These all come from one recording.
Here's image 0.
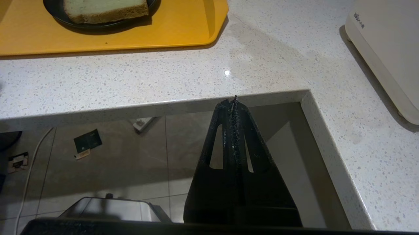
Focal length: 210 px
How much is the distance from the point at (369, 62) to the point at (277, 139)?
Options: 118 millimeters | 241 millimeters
241 millimeters
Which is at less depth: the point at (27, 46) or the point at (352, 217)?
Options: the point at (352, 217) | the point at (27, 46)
the point at (352, 217)
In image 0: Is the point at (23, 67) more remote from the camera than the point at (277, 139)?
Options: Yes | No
No
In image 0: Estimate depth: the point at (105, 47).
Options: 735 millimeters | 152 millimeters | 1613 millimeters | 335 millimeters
335 millimeters
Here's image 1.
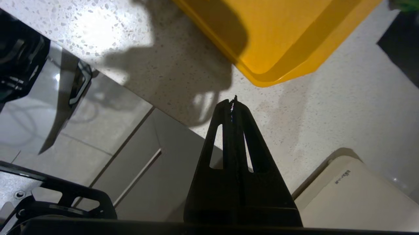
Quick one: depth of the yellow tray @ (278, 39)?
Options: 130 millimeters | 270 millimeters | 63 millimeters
270 millimeters
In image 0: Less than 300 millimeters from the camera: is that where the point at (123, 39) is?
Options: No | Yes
No
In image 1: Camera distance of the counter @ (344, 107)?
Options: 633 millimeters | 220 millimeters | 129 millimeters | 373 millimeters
373 millimeters
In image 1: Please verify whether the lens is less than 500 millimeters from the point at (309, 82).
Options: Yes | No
Yes
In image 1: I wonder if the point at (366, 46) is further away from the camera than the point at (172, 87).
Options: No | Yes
Yes
